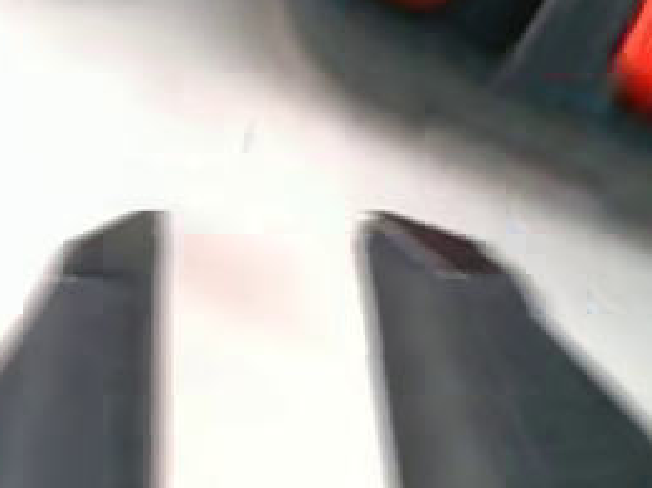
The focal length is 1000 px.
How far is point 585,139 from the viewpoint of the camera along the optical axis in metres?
0.124

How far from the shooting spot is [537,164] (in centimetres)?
14.6

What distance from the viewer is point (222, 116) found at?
0.495 feet

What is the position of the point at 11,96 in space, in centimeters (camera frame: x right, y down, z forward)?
(-5.1, -2.4, 15.4)

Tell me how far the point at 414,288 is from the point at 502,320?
12 mm

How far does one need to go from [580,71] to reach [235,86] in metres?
0.052

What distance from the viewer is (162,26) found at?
0.158 m

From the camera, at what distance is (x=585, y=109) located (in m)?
0.125

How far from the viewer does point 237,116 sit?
15.1cm

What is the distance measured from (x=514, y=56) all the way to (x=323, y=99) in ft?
0.110

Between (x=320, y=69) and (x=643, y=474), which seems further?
(x=320, y=69)

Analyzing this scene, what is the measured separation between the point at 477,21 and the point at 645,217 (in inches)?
1.36

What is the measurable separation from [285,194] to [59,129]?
0.125 feet

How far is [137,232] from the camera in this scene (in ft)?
0.313

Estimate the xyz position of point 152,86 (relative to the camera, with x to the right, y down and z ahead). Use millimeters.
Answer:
(-27, -25, 154)

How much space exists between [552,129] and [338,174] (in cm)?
3.4

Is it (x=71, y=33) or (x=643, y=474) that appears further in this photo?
(x=71, y=33)

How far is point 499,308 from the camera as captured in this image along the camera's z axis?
83 millimetres

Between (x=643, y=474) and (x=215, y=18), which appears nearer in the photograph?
(x=643, y=474)

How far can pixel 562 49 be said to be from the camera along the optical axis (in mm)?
128

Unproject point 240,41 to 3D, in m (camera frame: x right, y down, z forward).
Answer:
(-0.014, -0.032, 0.156)
